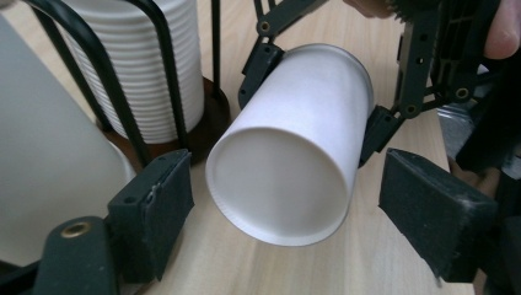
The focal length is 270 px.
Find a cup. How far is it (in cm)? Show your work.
Pixel: (284, 156)
Edge pixels: (247, 105), (352, 186)
Size in the image = sqrt((352 - 247)^2 + (186 - 105)^2) = 133 px
Physical size ≈ 4.7 cm
Depth = focal length * physical size / size in the image = 270 * 4.7 / 133 = 9.5 cm
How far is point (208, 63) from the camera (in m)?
0.28
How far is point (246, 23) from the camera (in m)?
0.33
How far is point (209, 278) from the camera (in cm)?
16.4
